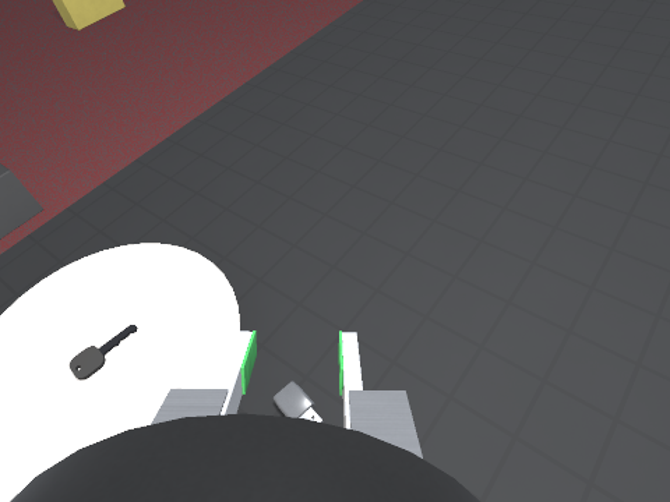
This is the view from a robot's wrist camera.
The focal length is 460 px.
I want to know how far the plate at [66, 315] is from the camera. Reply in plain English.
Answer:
The distance between the lens and the plate at [66, 315] is 36.3 centimetres.
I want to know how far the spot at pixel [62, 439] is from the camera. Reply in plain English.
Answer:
The distance between the lens and the spot at pixel [62, 439] is 30.2 centimetres.
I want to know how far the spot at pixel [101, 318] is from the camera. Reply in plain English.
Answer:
The distance between the lens and the spot at pixel [101, 318] is 36.2 centimetres.
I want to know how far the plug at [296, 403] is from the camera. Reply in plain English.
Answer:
The distance between the lens and the plug at [296, 403] is 29.4 centimetres.
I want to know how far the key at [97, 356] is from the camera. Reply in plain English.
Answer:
The distance between the lens and the key at [97, 356] is 33.6 centimetres.
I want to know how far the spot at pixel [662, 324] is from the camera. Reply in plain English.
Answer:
The distance between the lens and the spot at pixel [662, 324] is 30.6 centimetres.
